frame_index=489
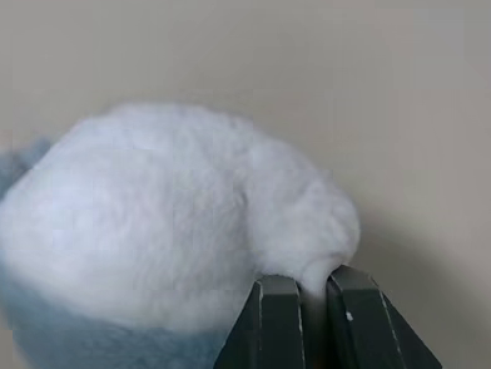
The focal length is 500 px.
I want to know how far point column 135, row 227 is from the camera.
About 93 mm from the camera.
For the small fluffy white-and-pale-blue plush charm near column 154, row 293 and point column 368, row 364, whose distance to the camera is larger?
The small fluffy white-and-pale-blue plush charm near column 154, row 293 is farther.
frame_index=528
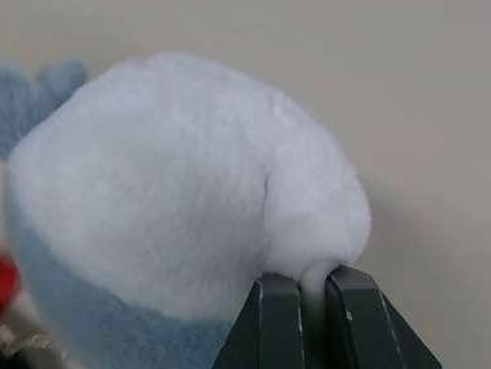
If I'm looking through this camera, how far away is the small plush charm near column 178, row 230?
I'd say 101 mm.
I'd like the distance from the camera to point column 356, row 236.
Roughly 101 mm.
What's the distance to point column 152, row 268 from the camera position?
The depth is 101 mm.
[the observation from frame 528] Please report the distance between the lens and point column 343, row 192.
It's about 104 mm away.
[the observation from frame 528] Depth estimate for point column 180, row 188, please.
104 mm from the camera.
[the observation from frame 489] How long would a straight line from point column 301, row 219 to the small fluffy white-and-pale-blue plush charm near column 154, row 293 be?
Roughly 32 mm in a straight line.
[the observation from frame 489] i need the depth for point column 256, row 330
Point column 256, row 330 sits about 71 mm away.
